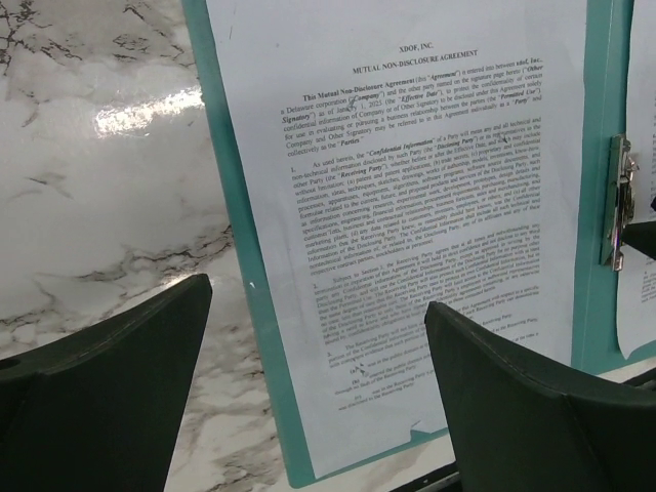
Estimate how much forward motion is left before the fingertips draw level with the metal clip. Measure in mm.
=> Around 131 millimeters to go.
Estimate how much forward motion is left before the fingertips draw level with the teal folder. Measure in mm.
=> Around 68 millimeters to go.
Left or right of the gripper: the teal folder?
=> The teal folder? right.
